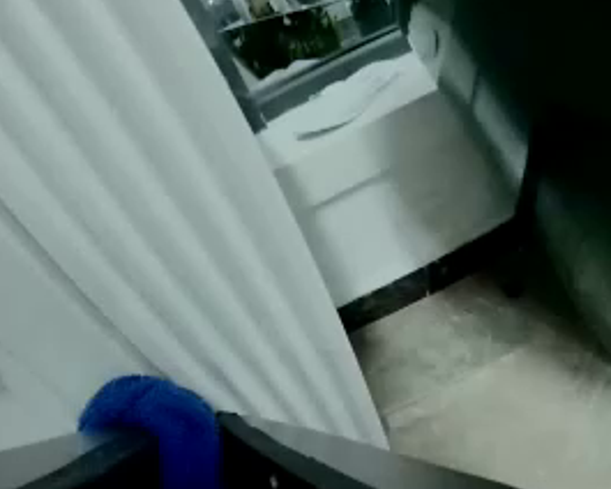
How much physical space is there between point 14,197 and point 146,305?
3.9 centimetres

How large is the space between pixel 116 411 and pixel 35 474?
0.117ft

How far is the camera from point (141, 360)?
8.2 cm

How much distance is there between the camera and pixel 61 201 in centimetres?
5.7

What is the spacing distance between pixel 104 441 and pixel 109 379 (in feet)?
0.057

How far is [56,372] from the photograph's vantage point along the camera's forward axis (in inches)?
2.92

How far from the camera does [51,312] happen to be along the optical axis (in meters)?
0.064

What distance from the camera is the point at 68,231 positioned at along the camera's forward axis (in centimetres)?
6.0

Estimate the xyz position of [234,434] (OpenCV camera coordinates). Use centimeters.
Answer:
(-1.8, 5.4, 9.1)

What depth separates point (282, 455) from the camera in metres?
0.080

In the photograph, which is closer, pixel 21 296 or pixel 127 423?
pixel 21 296

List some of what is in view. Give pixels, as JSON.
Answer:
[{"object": "fluted white pilaster", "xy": [86, 121]}]

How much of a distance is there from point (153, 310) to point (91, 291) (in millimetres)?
16

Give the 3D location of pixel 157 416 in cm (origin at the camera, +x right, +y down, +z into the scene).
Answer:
(-4.0, 5.0, 8.7)

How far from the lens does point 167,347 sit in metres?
0.083

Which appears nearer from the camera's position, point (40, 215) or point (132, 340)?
point (40, 215)

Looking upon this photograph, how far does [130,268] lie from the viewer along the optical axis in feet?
0.232
